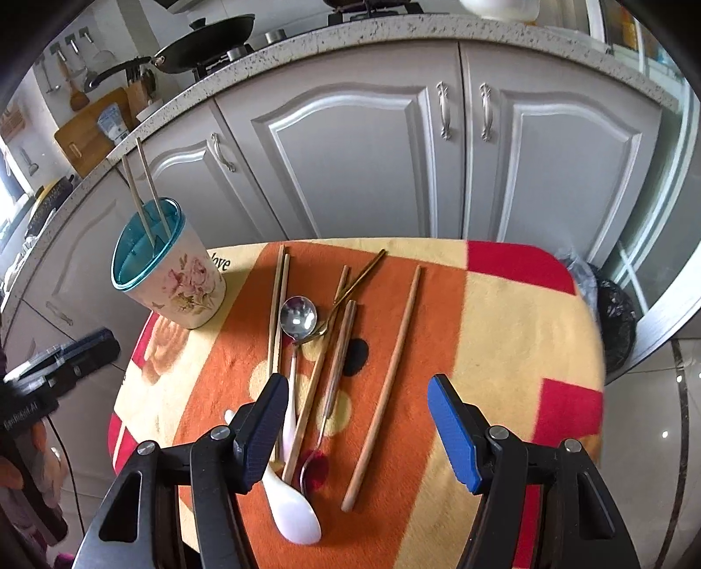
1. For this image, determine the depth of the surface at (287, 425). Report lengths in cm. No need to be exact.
22 cm
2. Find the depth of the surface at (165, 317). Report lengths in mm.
277 mm
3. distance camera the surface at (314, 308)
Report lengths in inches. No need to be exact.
10 in
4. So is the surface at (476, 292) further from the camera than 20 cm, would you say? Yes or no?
yes
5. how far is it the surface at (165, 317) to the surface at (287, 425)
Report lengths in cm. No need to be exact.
21 cm
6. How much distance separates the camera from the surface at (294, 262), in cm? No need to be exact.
32 cm
